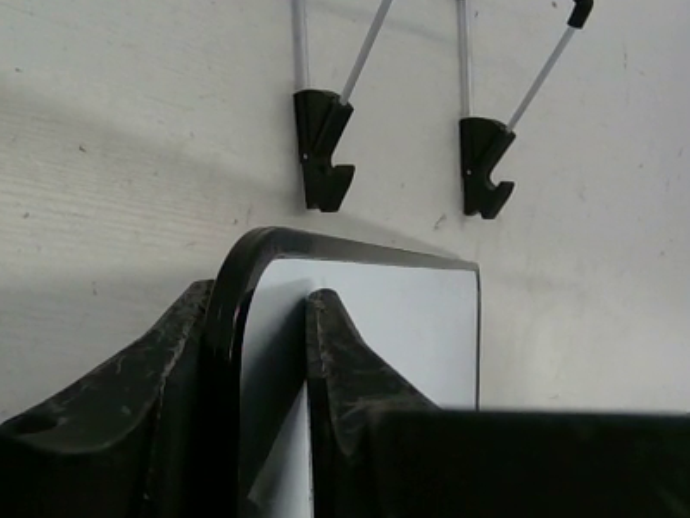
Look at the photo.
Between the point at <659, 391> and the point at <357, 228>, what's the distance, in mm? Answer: Somewhere around 404 mm.
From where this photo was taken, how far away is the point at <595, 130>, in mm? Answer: The point at <595, 130> sits about 610 mm away.
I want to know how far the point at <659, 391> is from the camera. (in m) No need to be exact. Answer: Around 0.68 m.
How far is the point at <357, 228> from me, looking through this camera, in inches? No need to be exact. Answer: 17 in, roughly.
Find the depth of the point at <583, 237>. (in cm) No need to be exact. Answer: I'd estimate 60 cm.
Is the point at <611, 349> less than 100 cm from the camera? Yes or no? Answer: Yes.
